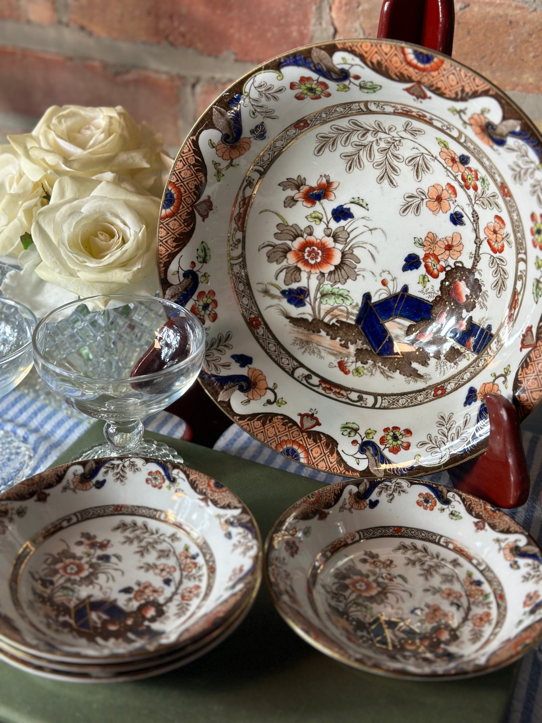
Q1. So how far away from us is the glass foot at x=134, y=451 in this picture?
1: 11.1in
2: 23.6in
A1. 2

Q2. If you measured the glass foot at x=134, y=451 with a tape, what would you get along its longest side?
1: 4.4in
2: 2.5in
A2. 2

